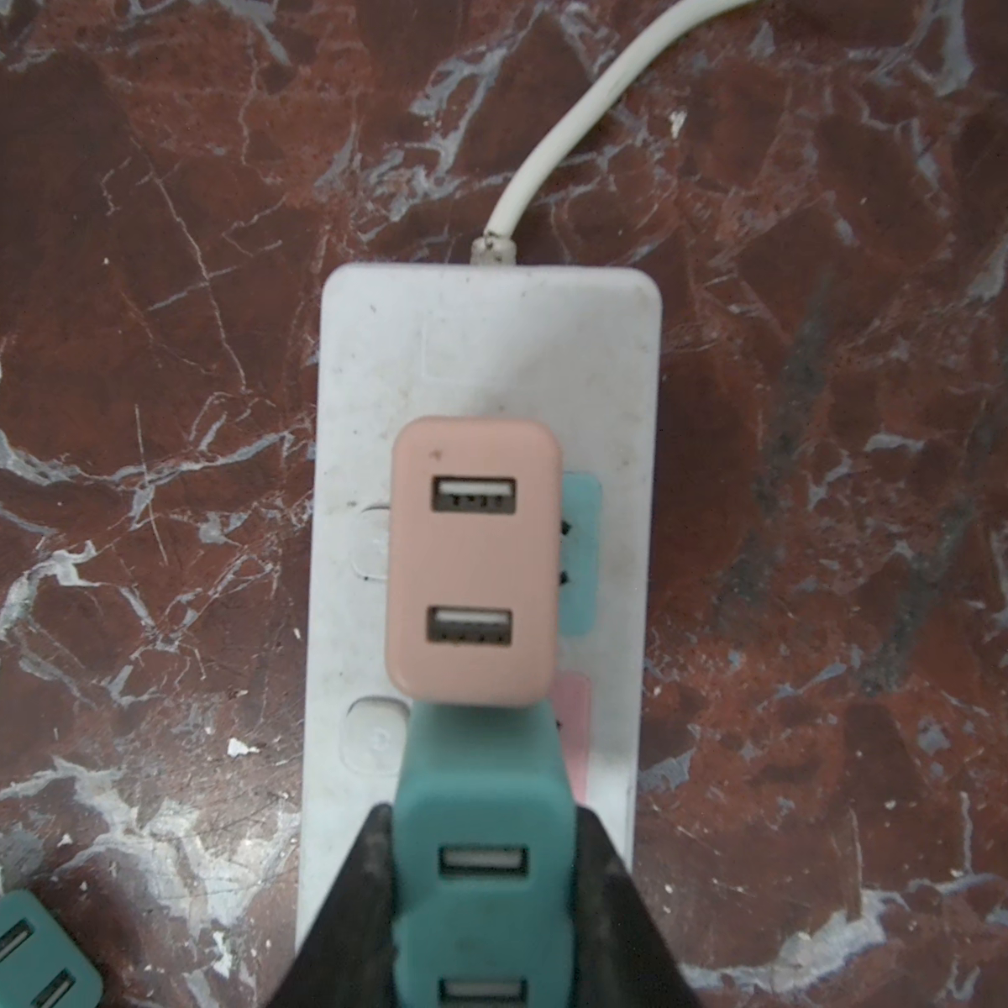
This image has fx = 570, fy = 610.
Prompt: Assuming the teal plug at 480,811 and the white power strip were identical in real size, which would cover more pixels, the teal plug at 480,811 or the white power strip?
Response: The teal plug.

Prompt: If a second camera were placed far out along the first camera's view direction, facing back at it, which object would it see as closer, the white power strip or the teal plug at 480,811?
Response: The white power strip.

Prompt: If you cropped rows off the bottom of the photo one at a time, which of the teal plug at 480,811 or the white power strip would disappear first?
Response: The teal plug.

